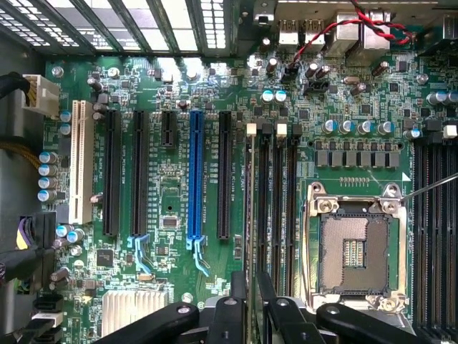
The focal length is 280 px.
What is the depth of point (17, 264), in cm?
14.5
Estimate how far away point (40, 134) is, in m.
0.211
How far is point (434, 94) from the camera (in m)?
0.204
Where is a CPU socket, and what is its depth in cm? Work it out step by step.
Location: (354, 248)
Edge pixels: (302, 247), (406, 248)
Size in pixels = √((406 - 302)² + (248 - 247)²) = 104 px
Physical size ≈ 7.8 cm
Depth = focal length · physical size / size in pixels = 280 · 7.8 / 104 = 21.0 cm
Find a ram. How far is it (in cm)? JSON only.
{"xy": [249, 215], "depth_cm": 18.9}
